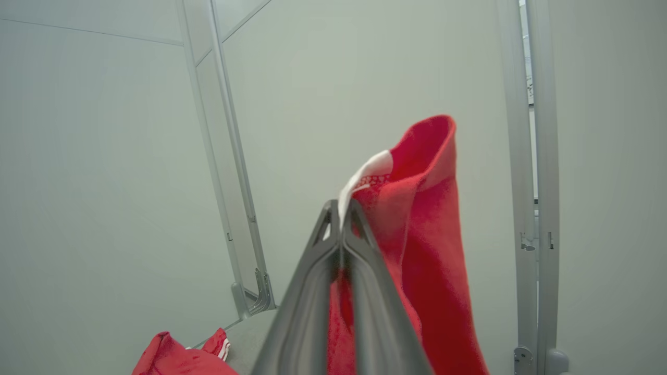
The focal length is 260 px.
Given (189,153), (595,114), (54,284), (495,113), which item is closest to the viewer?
(595,114)

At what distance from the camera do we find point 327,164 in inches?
29.72

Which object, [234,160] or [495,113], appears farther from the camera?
[234,160]

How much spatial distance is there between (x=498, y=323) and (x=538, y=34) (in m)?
0.577

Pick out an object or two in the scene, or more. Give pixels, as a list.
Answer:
- garment [427, 219]

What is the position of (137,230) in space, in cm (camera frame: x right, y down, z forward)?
(-67.0, 15.6, 86.7)

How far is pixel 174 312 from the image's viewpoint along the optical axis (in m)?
0.926

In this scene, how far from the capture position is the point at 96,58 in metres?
0.694

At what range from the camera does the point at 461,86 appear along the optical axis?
499mm

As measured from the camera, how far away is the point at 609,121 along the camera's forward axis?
380 millimetres

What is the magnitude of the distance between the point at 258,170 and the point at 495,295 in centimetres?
82.7

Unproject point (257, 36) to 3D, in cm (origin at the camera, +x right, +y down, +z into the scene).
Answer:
(-24.5, -48.5, 82.3)

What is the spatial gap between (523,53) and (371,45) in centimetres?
30.4

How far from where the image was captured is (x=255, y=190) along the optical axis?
102.7cm

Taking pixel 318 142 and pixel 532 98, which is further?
pixel 318 142

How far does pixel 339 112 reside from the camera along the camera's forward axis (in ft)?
2.254

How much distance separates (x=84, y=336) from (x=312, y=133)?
3.042ft

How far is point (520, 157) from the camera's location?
46.4 centimetres
